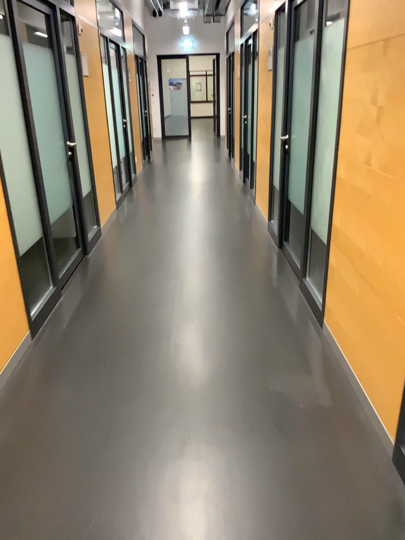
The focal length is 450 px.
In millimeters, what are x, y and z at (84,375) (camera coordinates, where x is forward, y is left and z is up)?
(2414, 631, -599)

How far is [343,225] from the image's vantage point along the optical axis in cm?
232

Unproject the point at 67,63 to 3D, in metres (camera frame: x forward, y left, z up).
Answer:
(4.06, 1.21, 1.82)

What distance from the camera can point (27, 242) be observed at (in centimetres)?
264

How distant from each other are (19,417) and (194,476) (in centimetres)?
91

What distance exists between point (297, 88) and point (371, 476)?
2.48 meters

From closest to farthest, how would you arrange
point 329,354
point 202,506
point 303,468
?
1. point 202,506
2. point 303,468
3. point 329,354

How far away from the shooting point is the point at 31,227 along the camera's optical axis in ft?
8.79

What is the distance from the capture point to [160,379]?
2.36 meters

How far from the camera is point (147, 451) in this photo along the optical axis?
1.89 m

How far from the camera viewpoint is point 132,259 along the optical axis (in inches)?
160

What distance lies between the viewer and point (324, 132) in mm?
2627

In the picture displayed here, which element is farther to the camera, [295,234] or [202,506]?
[295,234]

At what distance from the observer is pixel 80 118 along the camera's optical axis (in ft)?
13.9

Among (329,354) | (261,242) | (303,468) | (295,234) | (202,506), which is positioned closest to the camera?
(202,506)

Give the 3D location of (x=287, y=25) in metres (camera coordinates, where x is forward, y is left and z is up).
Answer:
(3.38, -0.64, 1.80)

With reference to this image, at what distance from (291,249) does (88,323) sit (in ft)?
5.58

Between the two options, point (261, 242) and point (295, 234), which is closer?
point (295, 234)

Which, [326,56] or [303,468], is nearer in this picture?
[303,468]

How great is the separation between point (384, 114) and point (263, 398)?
1.38 meters

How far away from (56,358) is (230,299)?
1.27 m

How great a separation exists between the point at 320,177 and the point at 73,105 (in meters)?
2.53

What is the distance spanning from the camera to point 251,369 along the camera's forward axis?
242cm
